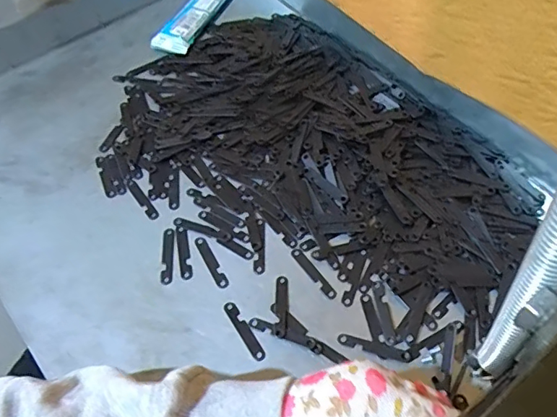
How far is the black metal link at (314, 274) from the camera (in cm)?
39.6
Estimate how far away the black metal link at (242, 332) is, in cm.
37.4
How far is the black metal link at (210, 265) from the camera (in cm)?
40.3
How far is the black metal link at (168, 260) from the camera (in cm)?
41.3
